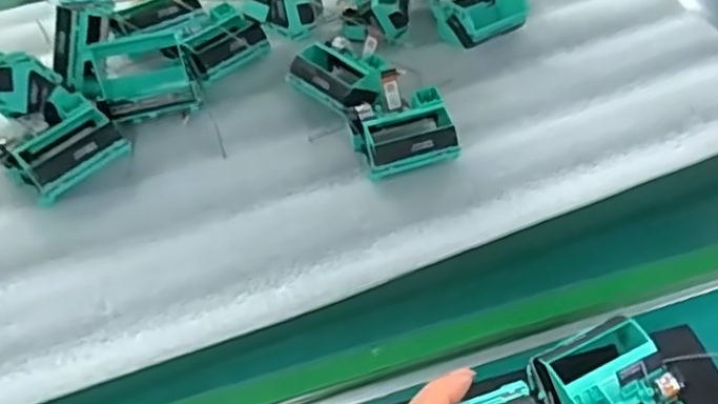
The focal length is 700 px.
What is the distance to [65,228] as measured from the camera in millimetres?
502

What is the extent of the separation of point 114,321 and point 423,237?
7.73 inches

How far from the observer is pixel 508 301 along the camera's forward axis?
0.44 metres

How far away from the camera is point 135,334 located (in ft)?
1.44

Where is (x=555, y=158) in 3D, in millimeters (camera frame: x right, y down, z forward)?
(147, -33, 512)

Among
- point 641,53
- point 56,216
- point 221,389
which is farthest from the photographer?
point 641,53

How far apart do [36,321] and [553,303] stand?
0.32 meters

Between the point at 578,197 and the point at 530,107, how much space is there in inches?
4.08

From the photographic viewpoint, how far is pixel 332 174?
516 mm

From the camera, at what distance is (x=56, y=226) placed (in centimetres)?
50.4

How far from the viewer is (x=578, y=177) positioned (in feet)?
1.62

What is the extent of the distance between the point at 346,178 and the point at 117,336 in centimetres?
18.1

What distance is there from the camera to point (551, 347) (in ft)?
1.27

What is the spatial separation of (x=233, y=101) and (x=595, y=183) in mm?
288

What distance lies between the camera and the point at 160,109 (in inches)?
22.09

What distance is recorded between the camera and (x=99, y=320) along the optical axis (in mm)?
446

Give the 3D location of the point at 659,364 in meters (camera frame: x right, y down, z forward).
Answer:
(0.166, 0.090, 0.366)

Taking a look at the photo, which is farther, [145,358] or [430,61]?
[430,61]

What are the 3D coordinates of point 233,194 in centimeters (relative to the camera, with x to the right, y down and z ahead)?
(-8.7, -0.5, 51.3)

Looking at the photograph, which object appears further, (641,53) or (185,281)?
(641,53)

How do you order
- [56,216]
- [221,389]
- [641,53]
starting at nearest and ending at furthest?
[221,389], [56,216], [641,53]

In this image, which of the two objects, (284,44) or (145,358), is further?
(284,44)

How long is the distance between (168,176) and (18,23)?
0.892ft
